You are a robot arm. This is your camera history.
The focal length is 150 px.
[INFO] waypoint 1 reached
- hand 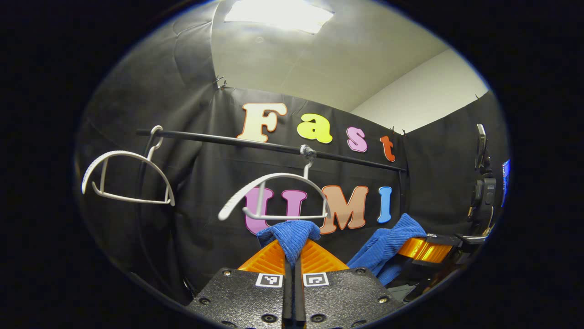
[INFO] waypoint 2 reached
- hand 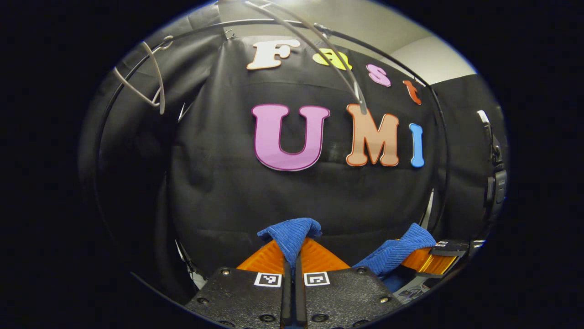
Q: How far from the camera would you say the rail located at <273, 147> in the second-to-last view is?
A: I'd say 30.8 cm.
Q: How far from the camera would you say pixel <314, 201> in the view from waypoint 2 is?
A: 51.3 cm or so.
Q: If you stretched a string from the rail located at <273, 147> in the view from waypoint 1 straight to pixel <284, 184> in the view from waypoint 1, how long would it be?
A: It's about 38.2 cm.
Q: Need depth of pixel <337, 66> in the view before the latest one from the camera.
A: The camera is 131.5 cm from pixel <337, 66> in the view before the latest one.
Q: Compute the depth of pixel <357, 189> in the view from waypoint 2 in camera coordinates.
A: Somewhere near 53.2 cm.
